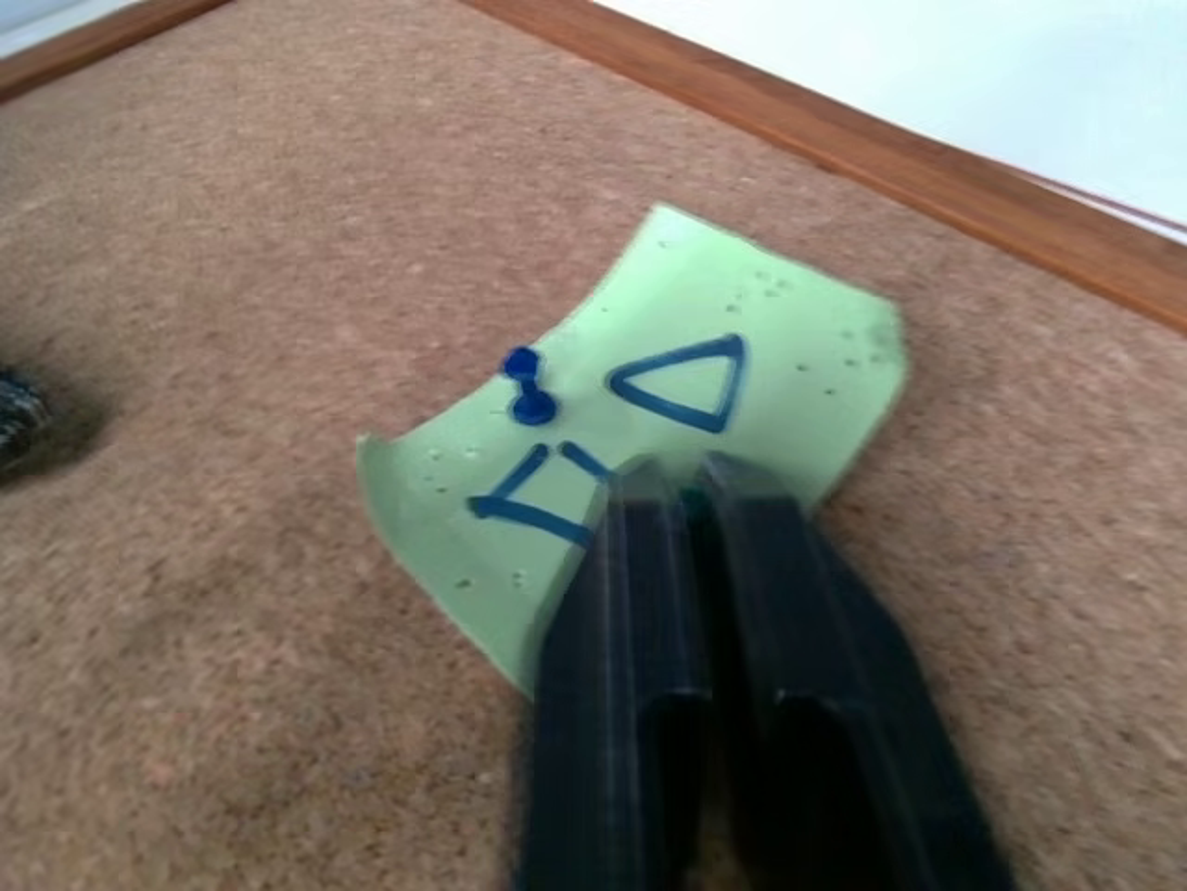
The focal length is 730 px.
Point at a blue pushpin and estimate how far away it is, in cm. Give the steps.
Pixel: (529, 387)
Opposite edges: (514, 350), (539, 424)
Span in pixels = sqrt((539 - 514)**2 + (424 - 350)**2) = 78 px
True span ~ 1.2 cm
Distance = focal length * true span / span in pixels = 730 * 1.2 / 78 = 11.2 cm
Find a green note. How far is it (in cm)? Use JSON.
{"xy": [650, 435], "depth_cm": 11.0}
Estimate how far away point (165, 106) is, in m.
0.177
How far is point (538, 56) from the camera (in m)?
0.178
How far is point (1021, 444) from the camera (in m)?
0.105
